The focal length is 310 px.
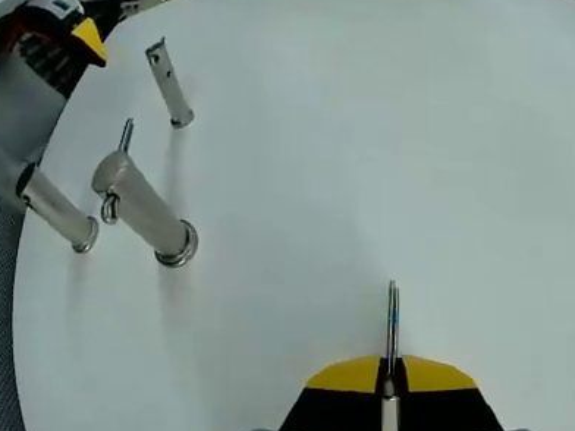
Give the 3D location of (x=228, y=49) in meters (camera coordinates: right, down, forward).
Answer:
(-0.066, -0.156, 0.265)

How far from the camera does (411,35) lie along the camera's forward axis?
0.245 meters

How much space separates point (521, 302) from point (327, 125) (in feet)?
0.502

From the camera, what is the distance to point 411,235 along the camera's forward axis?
0.144 meters

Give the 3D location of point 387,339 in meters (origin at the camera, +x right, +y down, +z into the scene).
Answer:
(0.040, 0.053, 0.120)

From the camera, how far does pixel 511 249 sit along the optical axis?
129mm

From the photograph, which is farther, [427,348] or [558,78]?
[558,78]

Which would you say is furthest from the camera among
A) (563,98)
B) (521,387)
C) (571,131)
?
(563,98)

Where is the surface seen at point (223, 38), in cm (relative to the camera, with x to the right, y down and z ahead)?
(-7.7, -17.8, 28.0)

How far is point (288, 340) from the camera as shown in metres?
0.129

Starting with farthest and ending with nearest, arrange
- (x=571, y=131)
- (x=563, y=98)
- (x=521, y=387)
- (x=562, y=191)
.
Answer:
(x=563, y=98), (x=571, y=131), (x=562, y=191), (x=521, y=387)

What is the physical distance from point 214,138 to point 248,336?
5.00 inches

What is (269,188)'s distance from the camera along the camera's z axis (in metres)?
0.171

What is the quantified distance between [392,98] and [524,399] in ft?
0.662

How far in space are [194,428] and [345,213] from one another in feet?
0.430

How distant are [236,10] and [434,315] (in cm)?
38.3

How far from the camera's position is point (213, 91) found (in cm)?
22.9

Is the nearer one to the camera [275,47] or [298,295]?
[298,295]

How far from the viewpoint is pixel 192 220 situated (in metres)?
0.169

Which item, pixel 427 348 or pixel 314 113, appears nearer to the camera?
pixel 427 348

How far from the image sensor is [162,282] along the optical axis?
15.3 cm

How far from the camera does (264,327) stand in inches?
5.25

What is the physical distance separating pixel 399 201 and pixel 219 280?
0.101m
